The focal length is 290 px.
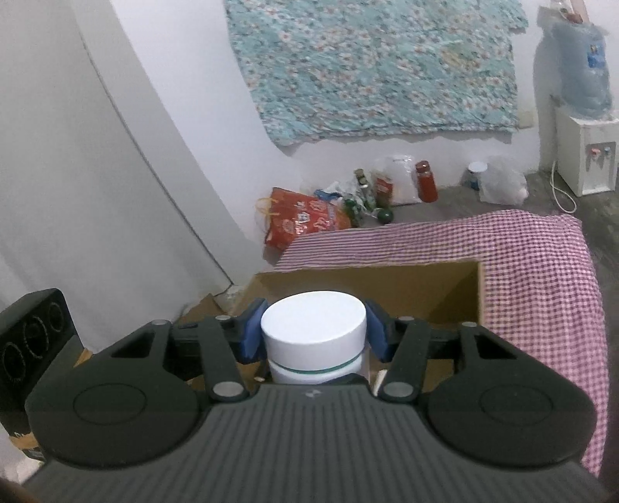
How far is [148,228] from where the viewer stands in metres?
1.234

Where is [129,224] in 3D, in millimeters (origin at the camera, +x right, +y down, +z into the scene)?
(-863, -67, 1150)

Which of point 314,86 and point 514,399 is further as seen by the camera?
point 314,86

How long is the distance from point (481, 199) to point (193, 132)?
1438mm

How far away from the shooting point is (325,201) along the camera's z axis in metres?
1.533

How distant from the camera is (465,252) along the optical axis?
478mm

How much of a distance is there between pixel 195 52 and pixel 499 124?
1.505 meters

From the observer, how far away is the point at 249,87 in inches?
57.57

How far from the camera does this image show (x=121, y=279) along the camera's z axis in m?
1.136

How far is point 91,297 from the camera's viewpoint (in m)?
1.008

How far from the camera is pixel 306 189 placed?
1795 mm

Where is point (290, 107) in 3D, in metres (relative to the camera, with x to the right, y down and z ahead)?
(-0.138, -0.737, 1.507)

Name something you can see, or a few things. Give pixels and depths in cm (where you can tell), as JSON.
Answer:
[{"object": "red bag", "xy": [302, 224], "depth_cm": 128.0}, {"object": "water dispenser", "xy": [580, 116]}, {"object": "open cardboard box", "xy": [426, 286], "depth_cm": 36.5}, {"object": "purple checked cloth", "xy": [542, 279], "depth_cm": 35.7}, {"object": "black speaker", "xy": [35, 337]}]

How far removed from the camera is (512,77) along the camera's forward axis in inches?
35.99

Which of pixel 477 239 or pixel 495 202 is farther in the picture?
pixel 495 202

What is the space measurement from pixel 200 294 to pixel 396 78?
4.993 ft

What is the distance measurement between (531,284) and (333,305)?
0.417 metres

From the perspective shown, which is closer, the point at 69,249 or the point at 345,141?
the point at 69,249
